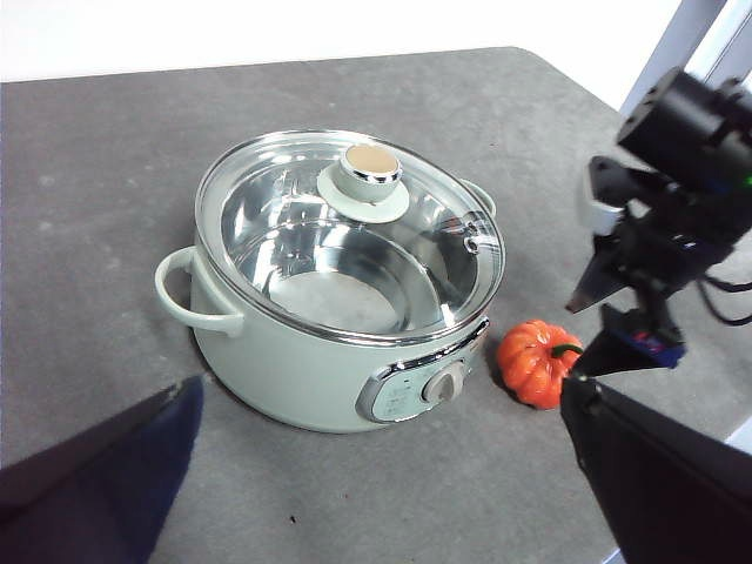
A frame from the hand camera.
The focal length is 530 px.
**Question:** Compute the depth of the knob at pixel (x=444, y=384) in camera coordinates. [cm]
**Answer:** ~38.7 cm

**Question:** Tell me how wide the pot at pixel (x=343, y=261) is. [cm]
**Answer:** ~24.0 cm

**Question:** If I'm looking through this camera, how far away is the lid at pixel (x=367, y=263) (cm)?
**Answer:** ~54.5 cm

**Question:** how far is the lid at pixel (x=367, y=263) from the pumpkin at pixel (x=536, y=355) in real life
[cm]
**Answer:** ~18.8 cm

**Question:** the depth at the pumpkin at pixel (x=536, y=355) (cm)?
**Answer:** ~47.8 cm

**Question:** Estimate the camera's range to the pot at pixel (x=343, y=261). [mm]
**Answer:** ~548 mm

